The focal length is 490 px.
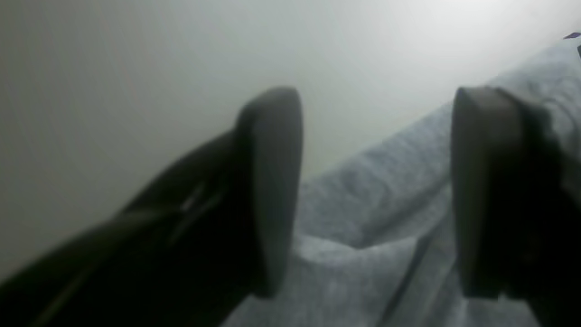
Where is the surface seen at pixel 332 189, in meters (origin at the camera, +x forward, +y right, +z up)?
(0.215, 0.019, -0.011)

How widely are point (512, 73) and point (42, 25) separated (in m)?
0.221

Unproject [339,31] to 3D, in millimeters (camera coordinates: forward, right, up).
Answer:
(241, 25, 65)

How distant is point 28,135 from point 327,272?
12.3cm

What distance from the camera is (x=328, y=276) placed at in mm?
199

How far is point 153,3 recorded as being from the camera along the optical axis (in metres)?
0.228

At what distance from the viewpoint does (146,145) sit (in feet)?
0.690

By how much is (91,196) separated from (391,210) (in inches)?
4.62

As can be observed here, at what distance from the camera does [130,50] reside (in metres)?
0.220

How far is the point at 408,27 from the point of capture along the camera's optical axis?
24.9 cm

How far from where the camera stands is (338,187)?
8.48 inches

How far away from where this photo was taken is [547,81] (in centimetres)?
25.3

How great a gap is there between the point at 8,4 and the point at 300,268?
0.155 metres

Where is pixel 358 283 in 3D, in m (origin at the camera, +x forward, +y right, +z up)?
(0.200, 0.028, -0.049)

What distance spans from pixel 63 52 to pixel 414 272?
16.8 cm

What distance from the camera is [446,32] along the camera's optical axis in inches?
9.98

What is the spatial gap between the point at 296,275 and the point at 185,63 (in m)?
0.102

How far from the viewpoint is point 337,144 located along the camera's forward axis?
224mm
